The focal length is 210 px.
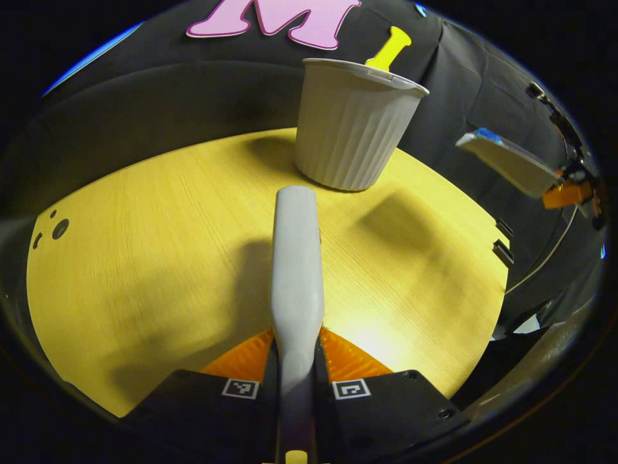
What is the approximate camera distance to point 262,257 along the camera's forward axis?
0.247 meters

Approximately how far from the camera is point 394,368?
0.182 m

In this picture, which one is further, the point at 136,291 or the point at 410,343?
the point at 410,343

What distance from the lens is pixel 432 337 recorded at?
218mm

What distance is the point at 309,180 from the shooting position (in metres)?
0.376

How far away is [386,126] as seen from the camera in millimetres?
246

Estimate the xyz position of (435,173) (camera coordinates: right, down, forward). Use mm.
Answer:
(461, -244, 619)

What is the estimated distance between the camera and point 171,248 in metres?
0.218

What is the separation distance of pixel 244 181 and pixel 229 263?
0.177 meters

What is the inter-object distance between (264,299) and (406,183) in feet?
1.487

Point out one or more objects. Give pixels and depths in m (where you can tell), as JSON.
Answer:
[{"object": "raised dustpan", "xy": [506, 165]}, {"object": "small broom", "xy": [297, 257], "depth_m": 0.131}]

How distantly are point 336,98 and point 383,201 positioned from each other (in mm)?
239

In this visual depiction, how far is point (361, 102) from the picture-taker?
0.216 metres

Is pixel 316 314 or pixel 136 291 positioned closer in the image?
pixel 316 314

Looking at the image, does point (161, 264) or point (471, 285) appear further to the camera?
point (471, 285)

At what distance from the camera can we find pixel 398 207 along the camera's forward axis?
389mm

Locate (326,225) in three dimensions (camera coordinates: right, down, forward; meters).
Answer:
(0.027, -0.012, 0.308)

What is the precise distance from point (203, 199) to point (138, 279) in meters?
0.166
